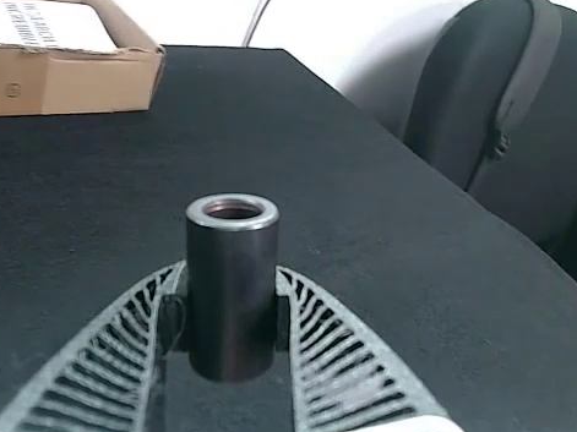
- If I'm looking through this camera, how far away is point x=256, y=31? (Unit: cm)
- 63.4 cm.
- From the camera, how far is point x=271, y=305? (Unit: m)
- 0.126 m.
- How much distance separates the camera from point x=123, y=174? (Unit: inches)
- 14.1 in.
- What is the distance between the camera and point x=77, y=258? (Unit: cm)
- 28.8 cm.
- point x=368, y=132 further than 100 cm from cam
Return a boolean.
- False
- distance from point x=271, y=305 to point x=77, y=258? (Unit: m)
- 0.194 m.
